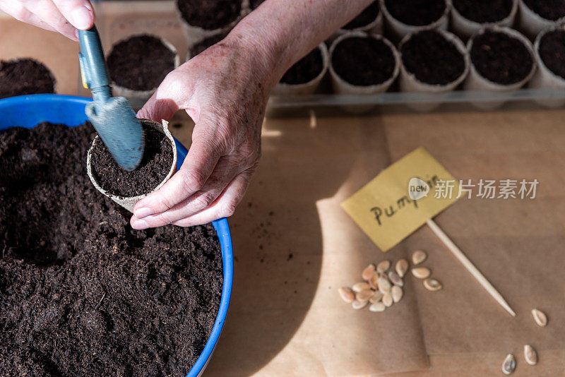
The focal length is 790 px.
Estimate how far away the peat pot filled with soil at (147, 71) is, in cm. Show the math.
Opposite edges: (162, 38), (113, 93)
Physical size ≈ 6.2 cm
Size in pixels = √((162 − 113)² + (93 − 38)²) = 74 px
Distance = focal length × physical size / size in pixels = 790 × 6.2 / 74 = 66.2 cm
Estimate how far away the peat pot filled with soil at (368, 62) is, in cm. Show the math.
Opposite edges: (329, 63), (399, 64)
Physical size ≈ 5.9 cm
Size in pixels = √((399 − 329)² + (64 − 63)²) = 70 px
Distance = focal length × physical size / size in pixels = 790 × 5.9 / 70 = 66.6 cm
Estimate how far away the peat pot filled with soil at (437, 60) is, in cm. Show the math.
Opposite edges: (400, 60), (467, 60)
Physical size ≈ 5.7 cm
Size in pixels = 467 − 400 = 67 px
Distance = focal length × physical size / size in pixels = 790 × 5.7 / 67 = 67.2 cm
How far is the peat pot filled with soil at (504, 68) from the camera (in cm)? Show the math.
Opposite edges: (494, 26), (494, 108)
Physical size ≈ 7.0 cm
Size in pixels = 108 − 26 = 82 px
Distance = focal length × physical size / size in pixels = 790 × 7.0 / 82 = 67.4 cm
